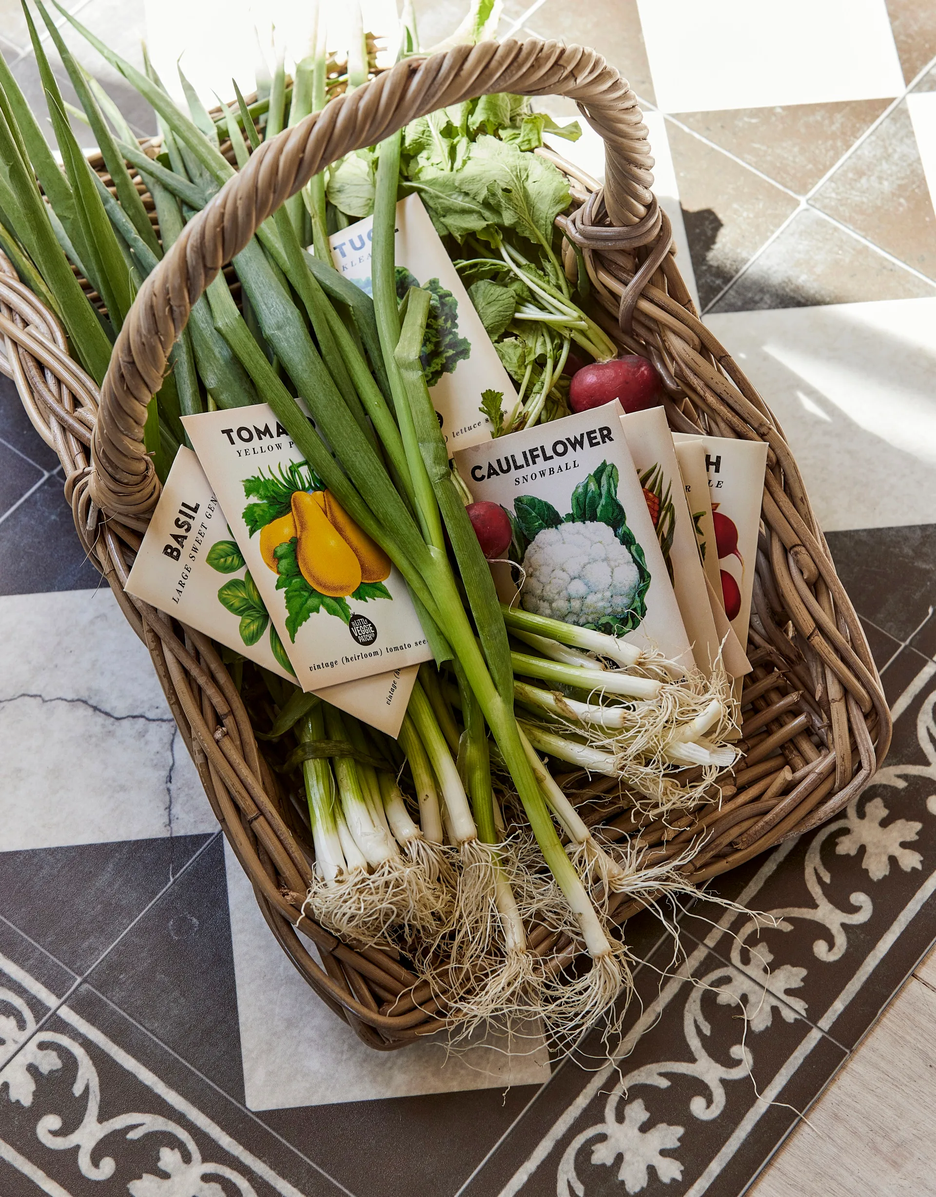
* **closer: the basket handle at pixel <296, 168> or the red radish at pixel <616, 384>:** The basket handle.
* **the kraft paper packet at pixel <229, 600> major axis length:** 12.9 centimeters.
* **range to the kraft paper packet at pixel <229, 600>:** 59.3 centimeters.
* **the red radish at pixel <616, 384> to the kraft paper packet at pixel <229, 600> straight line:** 19.4 centimeters.
